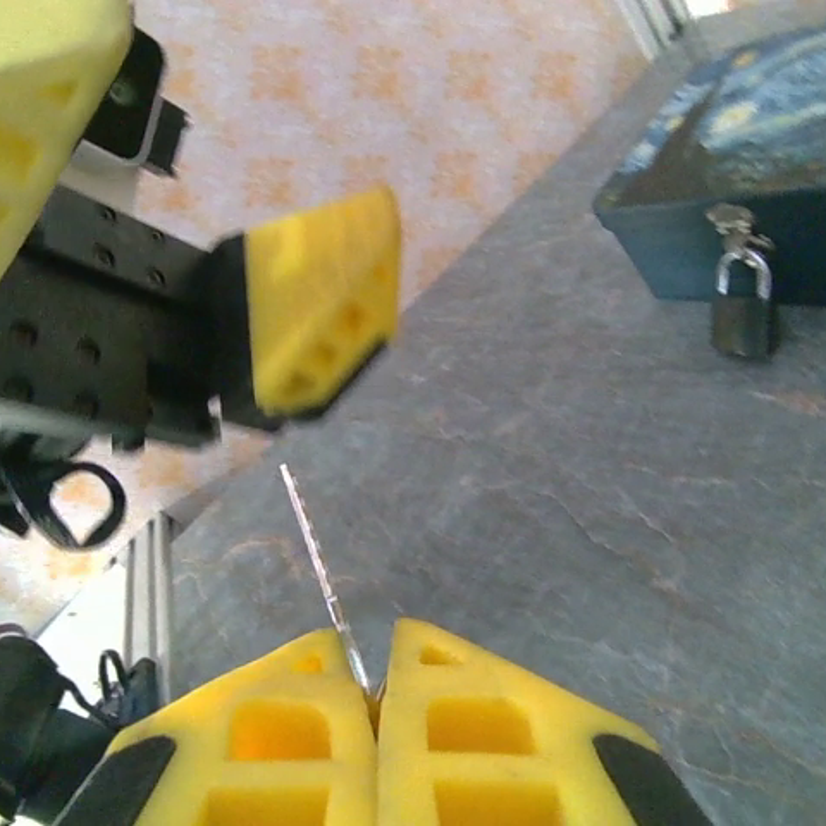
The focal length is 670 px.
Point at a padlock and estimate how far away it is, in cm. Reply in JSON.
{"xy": [742, 319], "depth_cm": 32.0}
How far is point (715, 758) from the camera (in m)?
0.23
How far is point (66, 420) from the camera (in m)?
0.16
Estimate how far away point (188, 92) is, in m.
0.58
